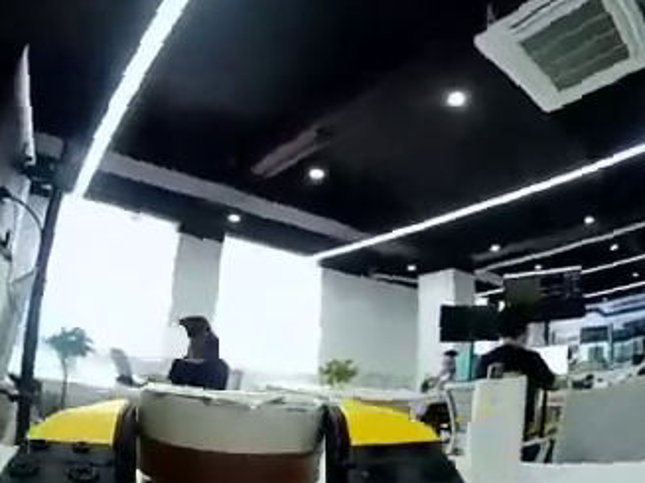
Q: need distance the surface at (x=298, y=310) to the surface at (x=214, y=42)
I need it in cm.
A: Around 379.3 cm.
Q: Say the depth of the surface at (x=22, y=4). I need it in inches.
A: About 72.3 in from the camera.
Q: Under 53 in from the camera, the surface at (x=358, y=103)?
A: no
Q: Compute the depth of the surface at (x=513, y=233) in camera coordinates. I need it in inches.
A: Somewhere near 201.9 in.
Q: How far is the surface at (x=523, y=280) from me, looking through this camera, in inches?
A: 106.2 in from the camera.
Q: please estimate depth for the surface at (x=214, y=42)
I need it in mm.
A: It's 2444 mm away.
